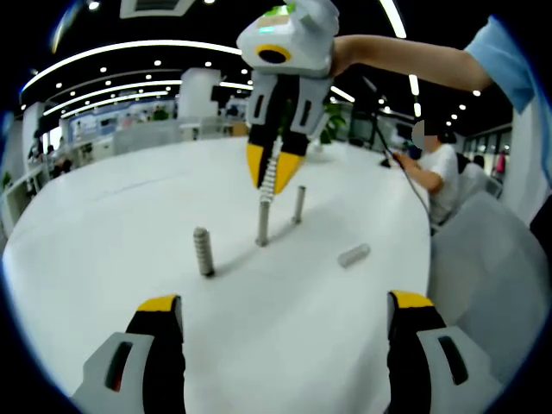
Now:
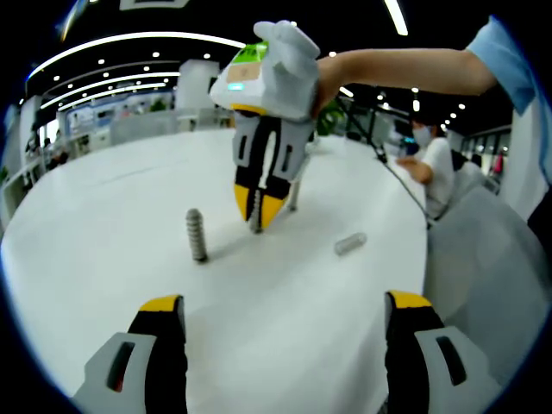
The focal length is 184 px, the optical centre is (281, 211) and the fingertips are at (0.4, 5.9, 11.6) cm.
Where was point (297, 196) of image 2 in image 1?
[302, 206]
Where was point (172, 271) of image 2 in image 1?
[178, 284]
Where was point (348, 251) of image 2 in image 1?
[352, 263]
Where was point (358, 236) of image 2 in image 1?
[362, 247]
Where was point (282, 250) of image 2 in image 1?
[288, 263]
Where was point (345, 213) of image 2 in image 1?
[349, 223]
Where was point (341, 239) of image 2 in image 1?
[346, 250]
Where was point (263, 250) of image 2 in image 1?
[269, 264]
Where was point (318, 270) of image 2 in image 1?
[323, 281]
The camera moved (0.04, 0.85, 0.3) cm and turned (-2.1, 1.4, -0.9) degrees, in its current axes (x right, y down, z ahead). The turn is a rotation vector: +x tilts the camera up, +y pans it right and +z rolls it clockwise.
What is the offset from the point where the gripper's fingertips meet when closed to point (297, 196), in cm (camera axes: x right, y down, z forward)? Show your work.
Match in image 1: (302, 206)
Lens distortion: small
Corrected for the turn = (302, 206) rotated by (2.1, -1.4, 0.9) degrees = (298, 200)
Parallax in y = 200 − 196 = 4 px, too small to triangulate
Depth ≈ 27.7 cm
Right of the camera = (x − centre x) × depth ÷ focal length = (297 − 281) × 27.7 ÷ 184 = 2.4 cm
Down from the camera = (y − centre y) × depth ÷ focal length = (196 − 211) × 27.7 ÷ 184 = -2.3 cm
From the fingertips = (right, down, depth) − fingertips = (2.4, -2.3, 27.7) − (0.4, 5.9, 11.6) = (2.0, -8.2, 16.1) cm
Between the fingers? no
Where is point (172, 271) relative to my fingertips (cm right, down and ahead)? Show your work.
Match in image 1: (178, 284)
Lens distortion: too large to triangulate
Depth ≈ 15.2 cm
Right of the camera ≈ -10.8 cm
Down from the camera ≈ 5.9 cm
From the fingertips = (right, down, depth) − fingertips = (-10.8, 5.9, 15.2) − (0.4, 5.9, 11.6) = (-11.2, 0.0, 3.6) cm
Between the fingers? no
